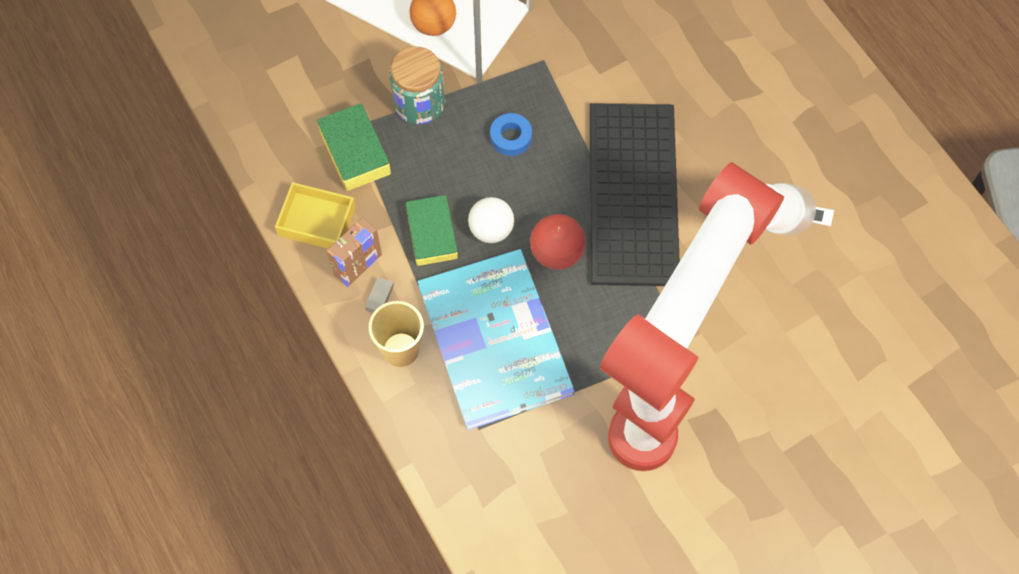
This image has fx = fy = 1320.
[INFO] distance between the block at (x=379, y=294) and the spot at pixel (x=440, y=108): 1.0 feet.
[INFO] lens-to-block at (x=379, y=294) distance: 6.3 feet.
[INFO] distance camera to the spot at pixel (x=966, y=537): 5.9 feet.
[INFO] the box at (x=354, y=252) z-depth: 6.1 feet.
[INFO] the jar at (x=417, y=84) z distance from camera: 6.4 feet.
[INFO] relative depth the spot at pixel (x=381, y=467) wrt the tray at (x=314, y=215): 2.1 feet.
